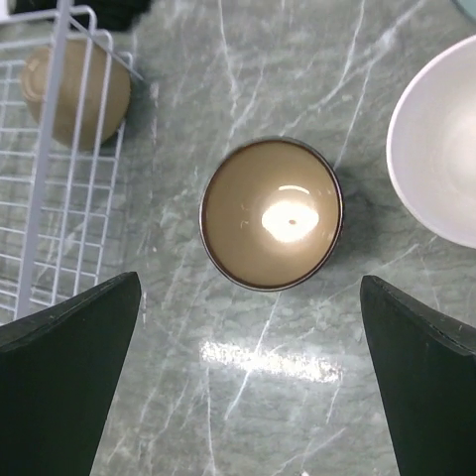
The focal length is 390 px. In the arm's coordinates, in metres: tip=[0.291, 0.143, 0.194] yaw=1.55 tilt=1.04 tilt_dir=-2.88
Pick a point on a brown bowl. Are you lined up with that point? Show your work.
Brown bowl: pixel (272, 213)
Going straight down, the gripper lands at: (353, 281)
Error right in the picture ≈ -0.067 m
Error up in the picture ≈ 0.059 m
Picture right, in the arm's axes = (cos(yaw), sin(yaw)) = (cos(1.55), sin(1.55)) = (0.021, 1.000)
Picture up, in the arm's axes = (-sin(yaw), cos(yaw)) = (-1.000, 0.021)
Move = error right × picture right + error up × picture up = -0.067 × (0.021, 1.000) + 0.059 × (-1.000, 0.021) = (-0.060, -0.066) m
New position = tip + move = (0.291, 0.143) + (-0.060, -0.066) = (0.231, 0.077) m
Length of the move = √((-0.060)² + (-0.066)²) = 0.089 m
Lined up (within 0.02 m)? 0.089 ≥ 0.02, so no
